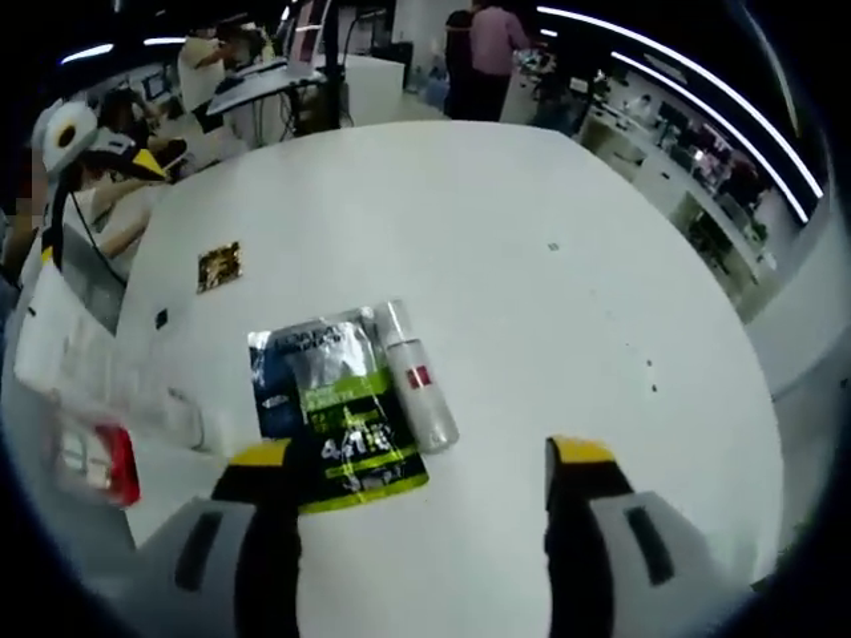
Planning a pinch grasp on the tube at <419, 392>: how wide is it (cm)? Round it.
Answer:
3 centimeters
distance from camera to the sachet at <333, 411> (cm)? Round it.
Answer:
20 centimeters
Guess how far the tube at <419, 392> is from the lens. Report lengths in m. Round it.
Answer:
0.19 meters
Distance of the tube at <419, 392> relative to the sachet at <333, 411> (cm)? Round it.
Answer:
7 centimeters
